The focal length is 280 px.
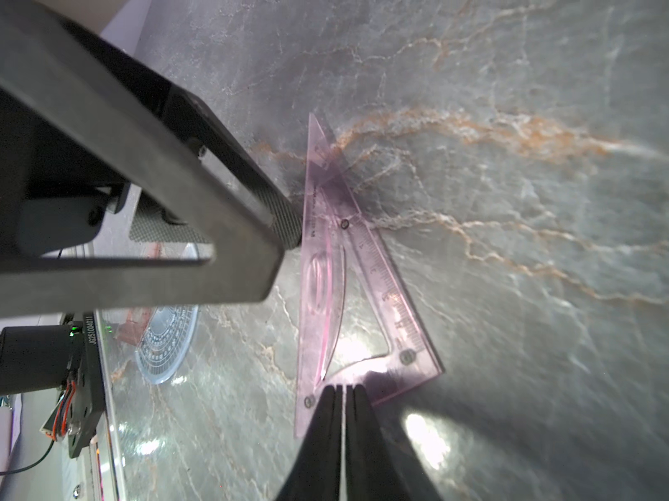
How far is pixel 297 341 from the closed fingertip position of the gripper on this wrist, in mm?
36

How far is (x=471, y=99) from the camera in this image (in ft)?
0.303

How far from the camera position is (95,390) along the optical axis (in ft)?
0.908

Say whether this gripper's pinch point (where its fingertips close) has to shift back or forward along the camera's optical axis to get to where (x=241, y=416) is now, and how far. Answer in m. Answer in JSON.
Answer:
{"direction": "forward", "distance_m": 0.045}

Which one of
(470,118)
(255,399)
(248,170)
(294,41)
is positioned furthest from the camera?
(294,41)

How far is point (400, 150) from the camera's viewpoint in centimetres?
10.7

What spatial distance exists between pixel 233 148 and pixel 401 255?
7.9cm

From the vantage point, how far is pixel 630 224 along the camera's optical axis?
0.065m

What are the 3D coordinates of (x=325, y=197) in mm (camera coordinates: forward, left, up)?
(128, 4, 23)

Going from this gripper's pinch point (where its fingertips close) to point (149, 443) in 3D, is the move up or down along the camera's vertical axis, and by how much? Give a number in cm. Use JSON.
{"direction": "down", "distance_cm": 7.6}

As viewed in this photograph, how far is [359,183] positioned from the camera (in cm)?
11.7

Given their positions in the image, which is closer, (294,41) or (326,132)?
(326,132)

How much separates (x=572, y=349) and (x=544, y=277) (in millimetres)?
17

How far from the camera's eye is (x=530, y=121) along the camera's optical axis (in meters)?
0.081

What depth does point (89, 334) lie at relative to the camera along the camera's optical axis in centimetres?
32.4

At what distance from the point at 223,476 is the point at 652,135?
201 mm

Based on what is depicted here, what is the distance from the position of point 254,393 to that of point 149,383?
0.128 metres

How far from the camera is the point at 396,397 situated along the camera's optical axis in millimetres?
94

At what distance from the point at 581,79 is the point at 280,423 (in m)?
0.155

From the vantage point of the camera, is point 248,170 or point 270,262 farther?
point 248,170

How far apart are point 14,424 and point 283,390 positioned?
0.633 m

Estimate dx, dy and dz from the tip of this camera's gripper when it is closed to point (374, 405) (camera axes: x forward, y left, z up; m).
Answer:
(0.002, -0.011, -0.002)

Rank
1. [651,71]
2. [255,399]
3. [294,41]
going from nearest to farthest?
[651,71]
[255,399]
[294,41]

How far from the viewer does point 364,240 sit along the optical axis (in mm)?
111

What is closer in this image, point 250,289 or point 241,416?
point 250,289

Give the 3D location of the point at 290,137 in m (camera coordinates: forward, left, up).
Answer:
(0.152, 0.024, 0.057)

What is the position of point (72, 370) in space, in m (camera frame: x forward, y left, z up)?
(0.309, 0.280, -0.119)
